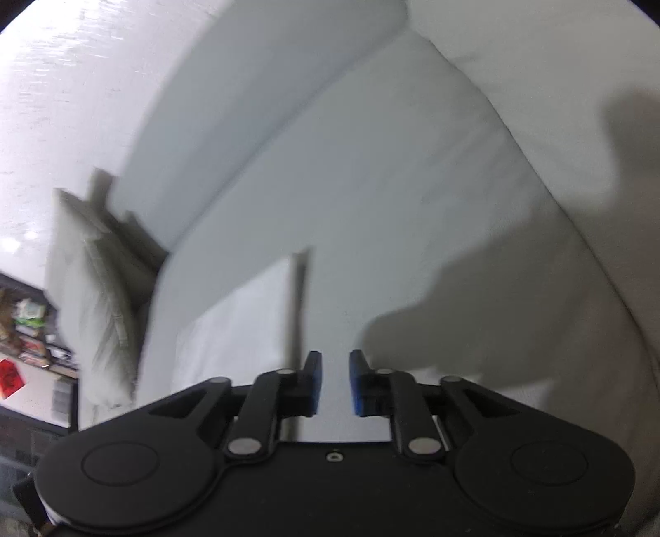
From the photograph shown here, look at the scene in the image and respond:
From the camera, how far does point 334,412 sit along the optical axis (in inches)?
6.91

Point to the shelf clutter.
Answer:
(28, 331)

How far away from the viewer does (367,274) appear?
210mm

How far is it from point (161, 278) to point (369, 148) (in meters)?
0.718

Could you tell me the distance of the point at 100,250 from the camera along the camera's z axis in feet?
2.147

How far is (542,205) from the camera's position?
0.141 meters

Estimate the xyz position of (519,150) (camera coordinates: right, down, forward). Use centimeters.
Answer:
(11.9, -8.9, 16.0)

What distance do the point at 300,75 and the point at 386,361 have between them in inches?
18.96

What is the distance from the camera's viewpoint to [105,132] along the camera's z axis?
608 mm

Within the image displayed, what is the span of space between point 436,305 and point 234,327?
23.8cm

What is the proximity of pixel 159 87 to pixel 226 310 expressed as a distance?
625 millimetres

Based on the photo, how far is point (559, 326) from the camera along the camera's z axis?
11.4 cm

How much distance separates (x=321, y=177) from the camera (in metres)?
0.324

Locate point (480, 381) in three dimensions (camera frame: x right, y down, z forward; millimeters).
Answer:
(66, 43, 126)

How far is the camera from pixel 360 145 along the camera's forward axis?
295 mm

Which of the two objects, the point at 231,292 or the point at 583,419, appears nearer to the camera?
the point at 583,419

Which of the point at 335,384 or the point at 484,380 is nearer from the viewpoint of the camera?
the point at 484,380

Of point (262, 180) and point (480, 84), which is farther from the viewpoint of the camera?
point (262, 180)
